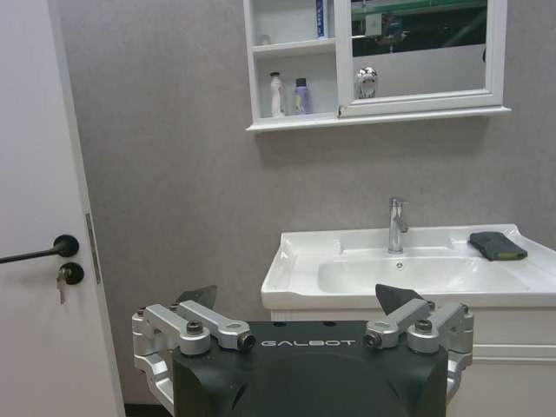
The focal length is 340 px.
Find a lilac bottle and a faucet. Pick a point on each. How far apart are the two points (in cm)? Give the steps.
Lilac bottle: pixel (301, 91), depth ~ 105.9 cm
Faucet: pixel (398, 226), depth ~ 108.7 cm
Gap in the image plane ~ 51.9 cm
Depth gap = 108.7 - 105.9 = 2.8 cm
Distance = sqrt(gap in the image plane**2 + depth gap**2) = sqrt(51.9**2 + 2.8**2) = 52.0 cm
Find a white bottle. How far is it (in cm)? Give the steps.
Location: (276, 89)
Opposite edges: (276, 72), (278, 116)
Span in pixels = sqrt((278 - 276)**2 + (116 - 72)**2) = 44 px
Actual span ~ 13.9 cm
Depth = focal length * actual span / span in pixels = 340 * 13.9 / 44 = 107.4 cm
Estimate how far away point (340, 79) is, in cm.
100.2
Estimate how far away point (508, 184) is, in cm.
111.0
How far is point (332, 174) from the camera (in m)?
1.155
